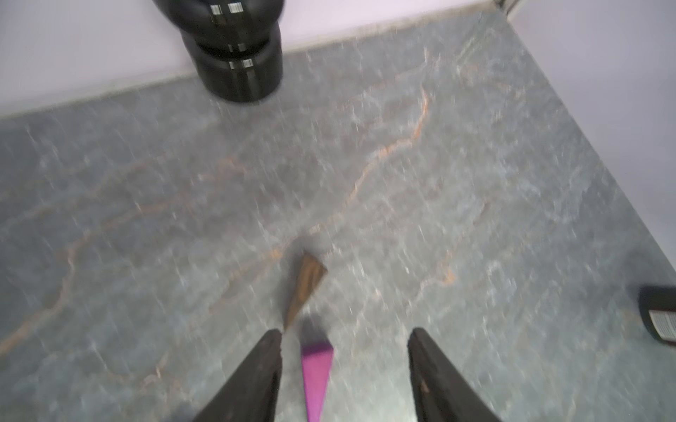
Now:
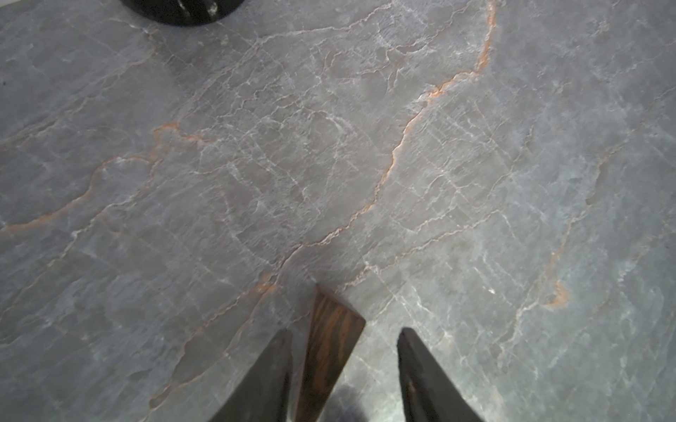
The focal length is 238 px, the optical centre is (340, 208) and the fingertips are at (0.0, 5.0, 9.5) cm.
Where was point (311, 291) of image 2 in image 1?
[300, 259]
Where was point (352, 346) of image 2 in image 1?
[319, 280]
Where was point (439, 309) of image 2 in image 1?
[373, 276]
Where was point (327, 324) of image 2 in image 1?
[307, 267]
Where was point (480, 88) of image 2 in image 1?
[412, 150]
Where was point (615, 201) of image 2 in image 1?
[492, 225]
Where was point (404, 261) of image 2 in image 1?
[355, 247]
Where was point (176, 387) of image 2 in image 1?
[223, 301]
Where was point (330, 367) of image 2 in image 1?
[307, 288]
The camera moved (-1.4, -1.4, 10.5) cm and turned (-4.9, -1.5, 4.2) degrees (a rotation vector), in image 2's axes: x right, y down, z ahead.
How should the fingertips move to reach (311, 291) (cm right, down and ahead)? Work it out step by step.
Match in image 1: (300, 259)
Lens distortion: small
With the camera's turn undone = (300, 259) rotated by (4.9, 1.5, -4.2) degrees = (310, 240)
Disparity in y = 240 - 291 = -51 px
Pixels from centre = 240 - 208 = 32 px
Depth = (focal length · move down - pixels from centre · move ahead) / disparity = (238 · (-1.4) - 32 · 10.5) / (-51) = (-333.2 - 336) / (-51) = -669.2 / (-51) = 13.1 cm
Right of the camera ≈ -1.6 cm
Down from the camera ≈ 4.3 cm
From the fingertips = (right, down, depth) - fingertips = (-1.6, 4.3, 13.1) - (0.0, 5.0, 9.5) = (-1.6, -0.7, 3.6) cm
Would the fingertips close on that exact spot? no
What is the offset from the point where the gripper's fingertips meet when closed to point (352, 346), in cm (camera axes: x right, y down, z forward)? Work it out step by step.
Match in image 1: (319, 280)
Lens distortion: small
With the camera's turn undone = (319, 280) rotated by (4.9, 1.5, -4.2) degrees = (330, 259)
Disparity in y = 259 - 346 = -87 px
Pixels from centre = 259 - 208 = 51 px
Depth = (focal length · move down - pixels from centre · move ahead) / disparity = (238 · (-1.4) - 51 · 10.5) / (-87) = (-333.2 - 535.5) / (-87) = -868.7 / (-87) = 10.0 cm
Right of the camera ≈ 0.5 cm
Down from the camera ≈ 5.5 cm
From the fingertips = (right, down, depth) - fingertips = (0.5, 5.5, 10.0) - (0.0, 5.0, 9.5) = (0.5, 0.5, 0.5) cm
Would the fingertips close on that exact spot? yes
